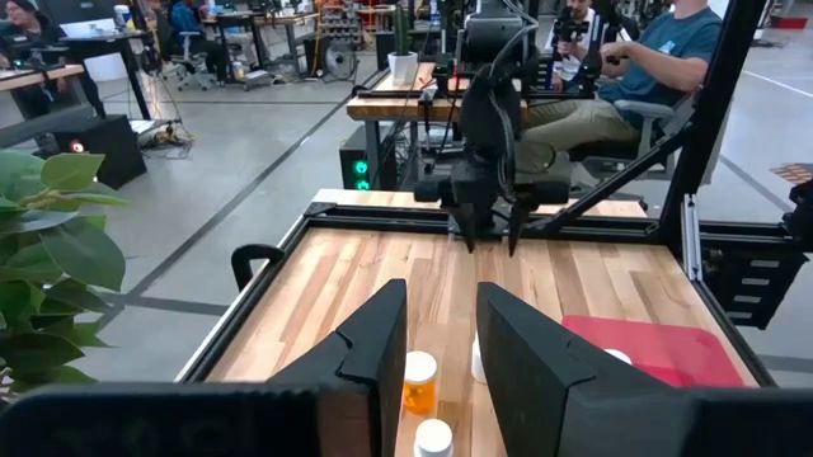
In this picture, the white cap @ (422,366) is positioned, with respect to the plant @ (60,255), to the right.
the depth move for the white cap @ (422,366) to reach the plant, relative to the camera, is closer
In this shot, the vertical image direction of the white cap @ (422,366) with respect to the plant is down.
